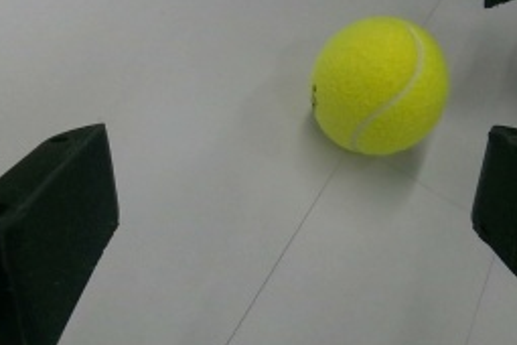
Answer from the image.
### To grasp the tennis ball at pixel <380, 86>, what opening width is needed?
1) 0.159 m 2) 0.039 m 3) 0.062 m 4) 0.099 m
3

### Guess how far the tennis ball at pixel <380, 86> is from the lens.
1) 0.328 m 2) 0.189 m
2

